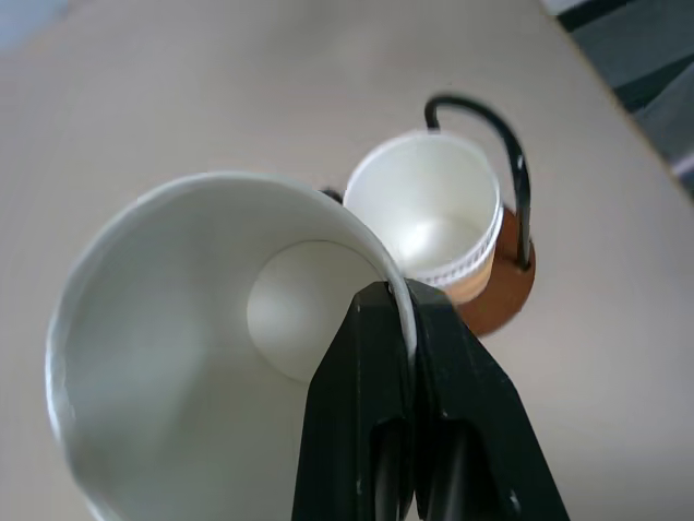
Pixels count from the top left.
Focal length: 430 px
| the spot at pixel (432, 364) depth from viewpoint | 6 cm. |
| measured depth of the spot at pixel (297, 335) | 14 cm. |
| the spot at pixel (452, 203) camera distance | 25 cm. |
| depth to the spot at pixel (273, 265) | 14 cm. |
| depth of the spot at pixel (602, 115) | 29 cm. |
| sensor-to-spot at pixel (567, 82) distance | 31 cm. |
| the spot at pixel (267, 360) depth from viewpoint | 15 cm. |
